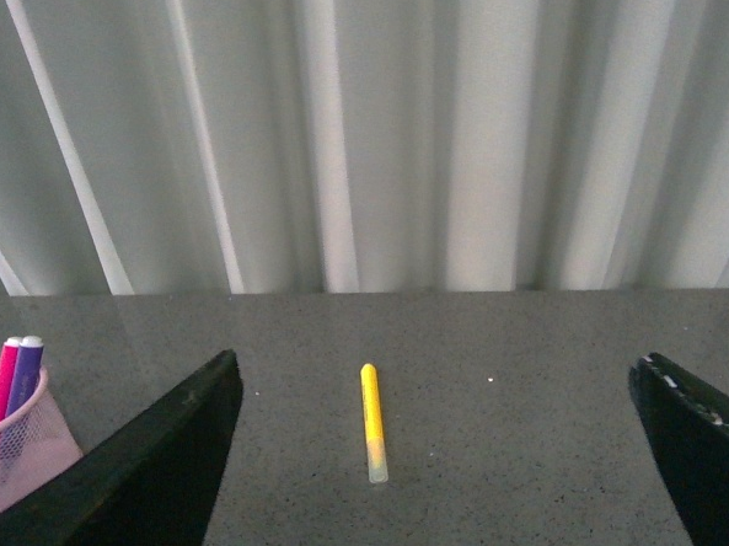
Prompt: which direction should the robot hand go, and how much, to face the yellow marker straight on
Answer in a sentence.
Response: Aligning the claw with the yellow marker in the gripper's frame takes 22 millimetres to the left and 282 millimetres down.

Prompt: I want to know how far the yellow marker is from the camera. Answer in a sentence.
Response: From the lens, the yellow marker is about 445 millimetres away.

